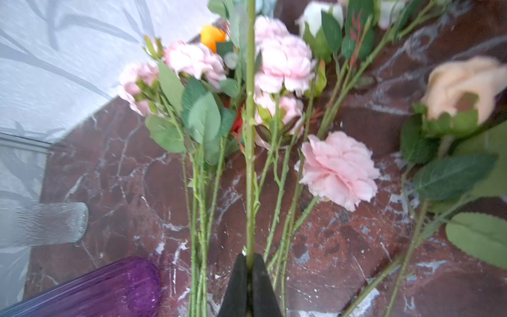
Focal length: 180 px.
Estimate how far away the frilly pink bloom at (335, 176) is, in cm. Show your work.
True size ≈ 5.8 cm
Endpoints: (326, 198), (352, 138)
Apparent size = √((352 - 326)² + (198 - 138)²) = 65 px
Depth = focal length × true size / apparent size = 180 × 5.8 / 65 = 16.1 cm
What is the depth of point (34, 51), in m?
0.377
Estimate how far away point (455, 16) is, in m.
0.184
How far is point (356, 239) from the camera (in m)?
0.184
